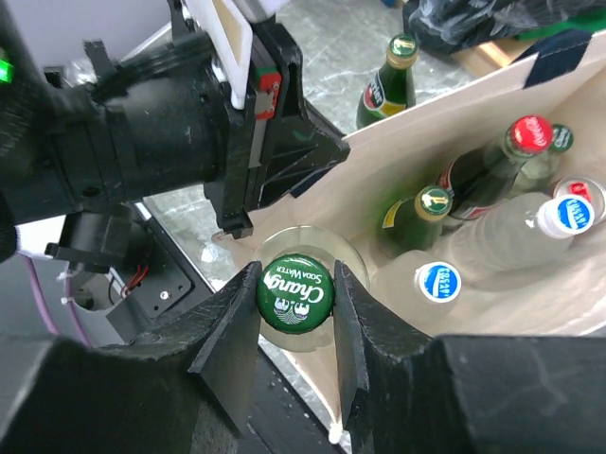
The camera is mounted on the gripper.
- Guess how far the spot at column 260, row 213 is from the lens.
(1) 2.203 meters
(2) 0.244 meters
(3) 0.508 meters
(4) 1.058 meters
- (2) 0.244 meters
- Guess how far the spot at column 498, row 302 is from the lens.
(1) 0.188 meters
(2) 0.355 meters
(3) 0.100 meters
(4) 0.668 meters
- (2) 0.355 meters
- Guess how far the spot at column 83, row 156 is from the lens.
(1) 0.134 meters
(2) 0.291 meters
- (1) 0.134 meters
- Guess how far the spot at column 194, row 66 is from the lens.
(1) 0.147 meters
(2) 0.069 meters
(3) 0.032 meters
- (1) 0.147 meters
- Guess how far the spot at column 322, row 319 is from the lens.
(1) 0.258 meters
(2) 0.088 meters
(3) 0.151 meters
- (2) 0.088 meters
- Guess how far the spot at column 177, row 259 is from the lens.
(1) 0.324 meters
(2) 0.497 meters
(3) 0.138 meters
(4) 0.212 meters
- (2) 0.497 meters
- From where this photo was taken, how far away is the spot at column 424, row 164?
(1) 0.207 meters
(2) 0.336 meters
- (2) 0.336 meters
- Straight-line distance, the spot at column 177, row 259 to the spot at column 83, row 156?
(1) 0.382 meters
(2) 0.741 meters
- (1) 0.382 meters
